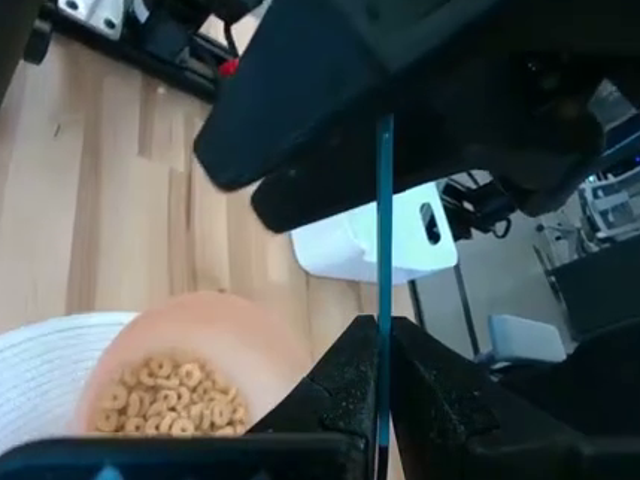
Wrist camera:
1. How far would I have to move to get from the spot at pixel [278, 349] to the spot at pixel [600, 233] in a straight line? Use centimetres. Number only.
368.2
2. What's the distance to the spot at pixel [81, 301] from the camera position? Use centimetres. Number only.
32.9
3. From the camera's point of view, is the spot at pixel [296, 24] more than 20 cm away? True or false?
False.
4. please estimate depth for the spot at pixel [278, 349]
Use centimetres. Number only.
35.6
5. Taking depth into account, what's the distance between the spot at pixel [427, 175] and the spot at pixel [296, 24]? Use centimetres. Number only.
5.5
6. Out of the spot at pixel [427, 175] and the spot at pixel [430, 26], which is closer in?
spot at pixel [430, 26]
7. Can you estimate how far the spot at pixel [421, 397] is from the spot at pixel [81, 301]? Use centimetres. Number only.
31.0
